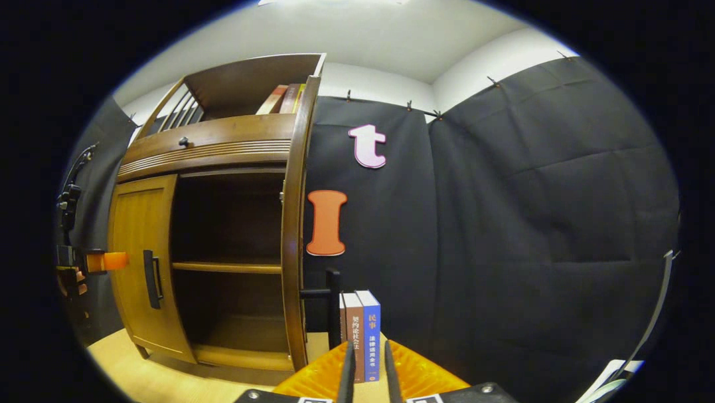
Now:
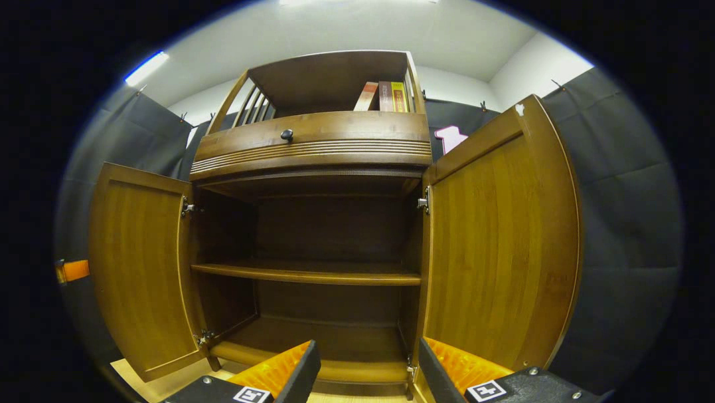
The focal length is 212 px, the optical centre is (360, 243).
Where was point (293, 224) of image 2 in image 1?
[202, 221]
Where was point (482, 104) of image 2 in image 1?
[409, 103]
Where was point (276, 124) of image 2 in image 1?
[183, 130]
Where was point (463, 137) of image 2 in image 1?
[378, 135]
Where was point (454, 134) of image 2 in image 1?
[369, 133]
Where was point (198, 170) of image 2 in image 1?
[123, 172]
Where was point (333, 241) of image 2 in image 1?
[236, 236]
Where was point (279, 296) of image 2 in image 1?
[194, 291]
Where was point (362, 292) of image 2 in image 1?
[264, 285]
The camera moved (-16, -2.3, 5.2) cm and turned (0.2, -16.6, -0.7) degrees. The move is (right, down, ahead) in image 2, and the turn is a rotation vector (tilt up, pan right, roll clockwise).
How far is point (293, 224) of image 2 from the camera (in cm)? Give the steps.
Match in image 1: (202, 221)
Lens distortion: too large to triangulate
Depth by eye ~ 80.0 cm
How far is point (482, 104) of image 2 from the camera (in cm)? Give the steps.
Match in image 1: (409, 103)
Lens distortion: too large to triangulate
Depth by eye ~ 97.9 cm
